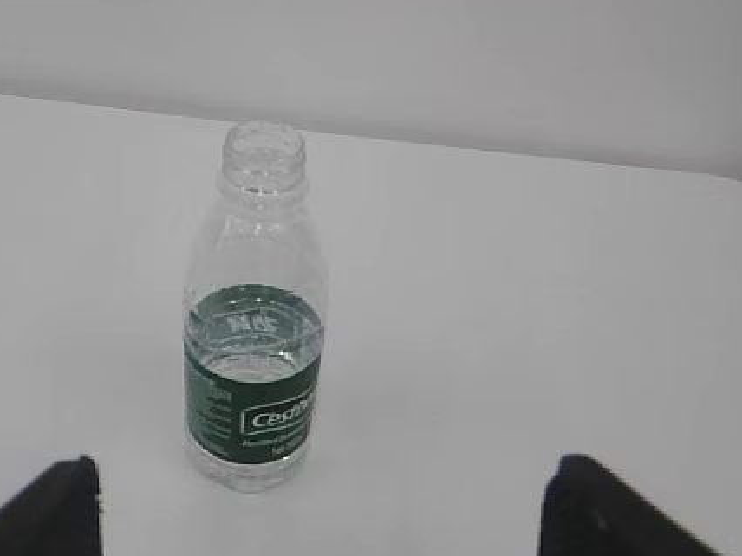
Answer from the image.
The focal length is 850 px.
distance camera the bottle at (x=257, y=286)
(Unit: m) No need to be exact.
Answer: 0.32m, roughly.
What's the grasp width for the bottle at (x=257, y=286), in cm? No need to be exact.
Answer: About 5cm, judging by the image.
